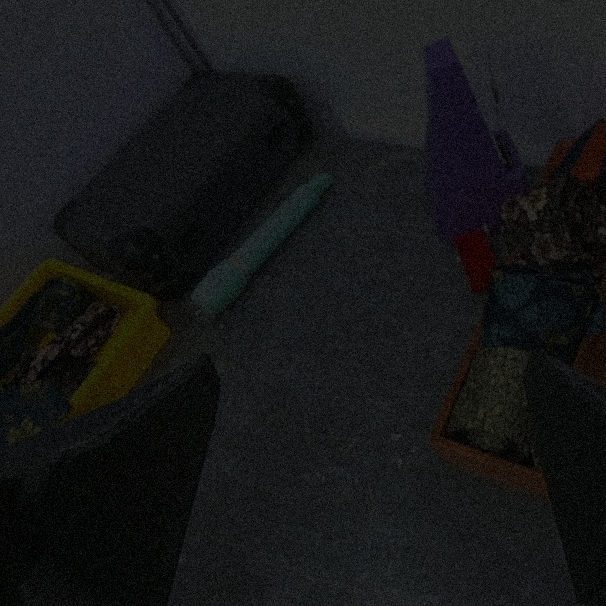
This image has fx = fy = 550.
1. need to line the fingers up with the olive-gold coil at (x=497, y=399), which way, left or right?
right
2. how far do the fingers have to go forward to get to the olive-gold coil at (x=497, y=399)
4.5 in
